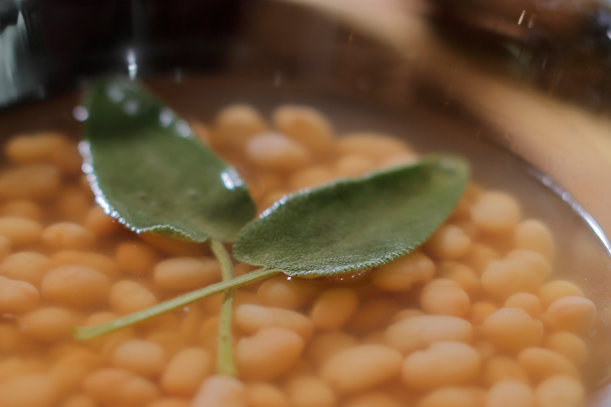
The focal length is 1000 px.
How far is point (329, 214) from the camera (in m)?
0.205
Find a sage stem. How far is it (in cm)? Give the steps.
Position in the image: (172, 304)
Edges: (74, 337), (278, 270)
Span in pixels = √((278 − 74)² + (337 − 270)²) = 215 px
Actual span ≈ 4.0 cm
Distance from the camera = focal length × actual span ÷ span in pixels = 1000 × 4.0 ÷ 215 = 18.6 cm
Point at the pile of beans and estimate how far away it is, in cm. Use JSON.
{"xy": [157, 378], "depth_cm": 18.0}
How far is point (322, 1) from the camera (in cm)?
26.9
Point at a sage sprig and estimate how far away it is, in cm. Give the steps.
Position in the image: (335, 229)
Edges: (74, 330), (468, 171)
Span in pixels = √((468 − 74)² + (330 − 171)²) = 425 px
Actual span ≈ 8.6 cm
Distance from the camera = focal length × actual span ÷ span in pixels = 1000 × 8.6 ÷ 425 = 20.2 cm
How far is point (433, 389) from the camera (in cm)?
18.1
